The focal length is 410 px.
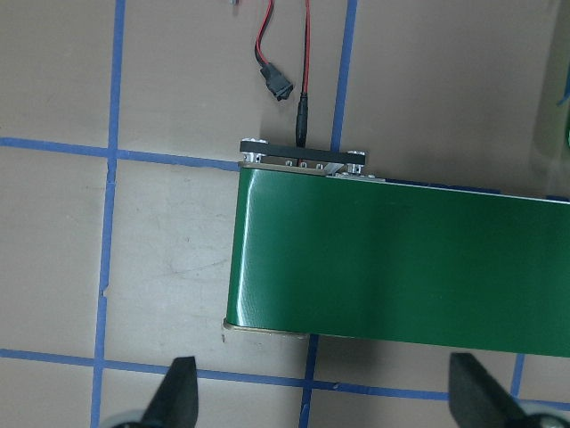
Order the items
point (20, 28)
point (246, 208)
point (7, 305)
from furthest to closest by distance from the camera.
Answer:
1. point (7, 305)
2. point (20, 28)
3. point (246, 208)

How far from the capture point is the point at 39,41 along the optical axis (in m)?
0.431

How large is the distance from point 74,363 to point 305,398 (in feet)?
0.880

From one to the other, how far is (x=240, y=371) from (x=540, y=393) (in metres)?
0.350

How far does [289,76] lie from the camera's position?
1.435ft

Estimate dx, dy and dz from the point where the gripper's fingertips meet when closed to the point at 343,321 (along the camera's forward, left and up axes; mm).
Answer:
(232, -41, -43)

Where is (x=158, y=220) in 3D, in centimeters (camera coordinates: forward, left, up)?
(45.4, 14.2, -0.6)

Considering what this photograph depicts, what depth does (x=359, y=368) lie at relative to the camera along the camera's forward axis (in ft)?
1.557

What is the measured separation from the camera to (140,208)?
0.452 m

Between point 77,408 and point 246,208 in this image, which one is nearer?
point 246,208

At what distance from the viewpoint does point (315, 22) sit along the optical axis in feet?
1.416

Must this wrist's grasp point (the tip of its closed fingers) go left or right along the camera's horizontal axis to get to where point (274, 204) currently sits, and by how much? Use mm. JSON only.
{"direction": "left", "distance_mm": 24}

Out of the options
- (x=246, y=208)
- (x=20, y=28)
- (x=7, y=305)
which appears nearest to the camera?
(x=246, y=208)

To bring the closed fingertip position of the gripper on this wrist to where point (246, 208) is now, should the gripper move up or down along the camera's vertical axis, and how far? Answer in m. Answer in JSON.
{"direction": "up", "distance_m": 0.064}

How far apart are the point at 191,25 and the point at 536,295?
0.438 m

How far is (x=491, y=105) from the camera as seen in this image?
443mm

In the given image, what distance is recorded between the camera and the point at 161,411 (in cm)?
11.2

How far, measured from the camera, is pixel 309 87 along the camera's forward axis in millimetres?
439

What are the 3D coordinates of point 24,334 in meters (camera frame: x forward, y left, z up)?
(0.466, 0.298, -0.135)

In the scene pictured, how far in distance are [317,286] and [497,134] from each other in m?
0.258

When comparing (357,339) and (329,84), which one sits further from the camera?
(357,339)

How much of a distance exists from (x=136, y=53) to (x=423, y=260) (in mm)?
359

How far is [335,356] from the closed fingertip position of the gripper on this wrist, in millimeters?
332

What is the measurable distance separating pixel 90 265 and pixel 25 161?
0.430 ft

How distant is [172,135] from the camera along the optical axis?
0.443 meters

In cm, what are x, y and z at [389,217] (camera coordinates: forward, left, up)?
(38.5, -9.5, -0.1)
